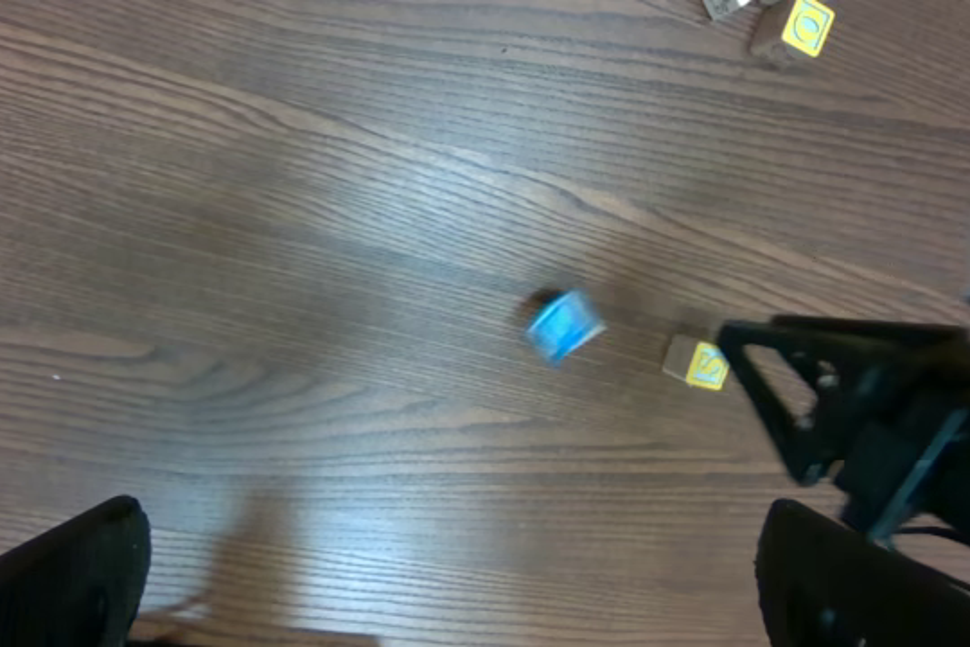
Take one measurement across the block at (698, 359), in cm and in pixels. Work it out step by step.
True size ≈ 3.1 cm
Edges: (690, 385), (704, 342)
Size in pixels = √((704 − 690)² + (385 − 342)²) = 45 px
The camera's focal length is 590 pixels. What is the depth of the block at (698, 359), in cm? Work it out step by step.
Distance from the camera = focal length × true size ÷ size in pixels = 590 × 3.1 ÷ 45 = 40.6 cm
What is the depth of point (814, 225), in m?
0.428
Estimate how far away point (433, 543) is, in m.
0.420
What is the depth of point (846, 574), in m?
0.073
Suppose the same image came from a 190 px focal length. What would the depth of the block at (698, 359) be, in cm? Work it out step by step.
Distance from the camera = focal length × true size ÷ size in pixels = 190 × 3.1 ÷ 45 = 13.1 cm
